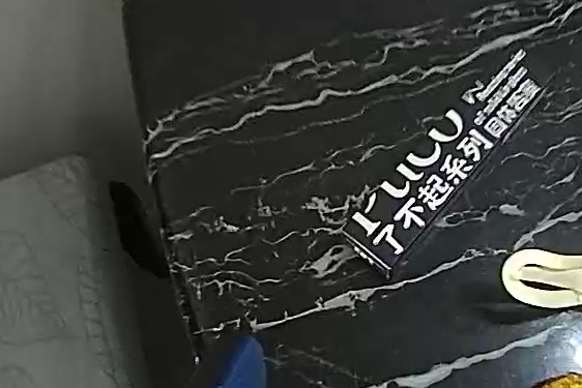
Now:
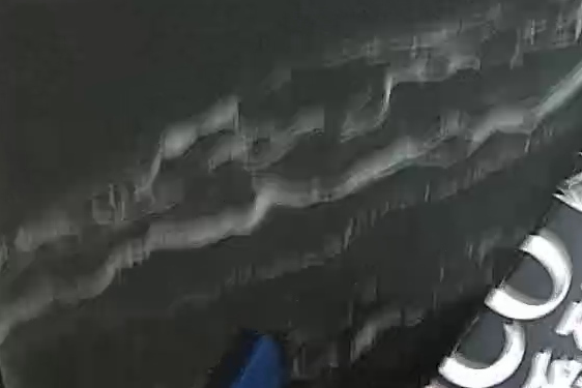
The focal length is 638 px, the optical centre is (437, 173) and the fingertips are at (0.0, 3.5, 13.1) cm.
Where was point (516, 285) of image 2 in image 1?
[438, 130]
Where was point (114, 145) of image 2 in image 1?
[247, 64]
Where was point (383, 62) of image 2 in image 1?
[384, 39]
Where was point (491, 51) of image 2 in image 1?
[435, 38]
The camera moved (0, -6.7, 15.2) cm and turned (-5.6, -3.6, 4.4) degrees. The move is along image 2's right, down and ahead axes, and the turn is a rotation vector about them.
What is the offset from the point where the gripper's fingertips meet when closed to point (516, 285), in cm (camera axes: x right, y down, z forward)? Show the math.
Match in image 1: (438, 130)
Lens distortion: small
Corrected for the turn = (438, 130) rotated by (5.6, 3.6, -4.4) degrees = (473, 65)
Shift in y = 65 − 285 = -220 px
Pixels from centre = 65 − 173 = -108 px
Depth = (focal length × move down − pixels from centre × move ahead) ÷ shift = (638 × (-6.7) − (-108) × 15.2) ÷ (-220) = (-4274.6 − (-1641.6)) ÷ (-220) = -2633 ÷ (-220) = 12.0 cm
Right of the camera = (x − centre x) × depth ÷ focal length = (516 − 437) × 12.0 ÷ 638 = 1.5 cm
Down from the camera = (y − centre y) × depth ÷ focal length = (285 − 173) × 12.0 ÷ 638 = 2.1 cm
Offset = (right, down, depth) − fingertips = (1.5, 2.1, 12.0) − (0.0, 3.5, 13.1) = (1.5, -1.4, -1.1) cm
Between the fingers? maybe
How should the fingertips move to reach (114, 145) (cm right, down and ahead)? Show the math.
Match in image 1: (247, 64)
Lens distortion: too large to triangulate
Estimated depth ≈ 13.7 cm
Right of the camera ≈ -7.7 cm
Down from the camera ≈ -0.7 cm
Offset = (right, down, depth) − fingertips = (-7.7, -0.7, 13.7) − (0.0, 3.5, 13.1) = (-7.7, -4.2, 0.6) cm
Between the fingers? no
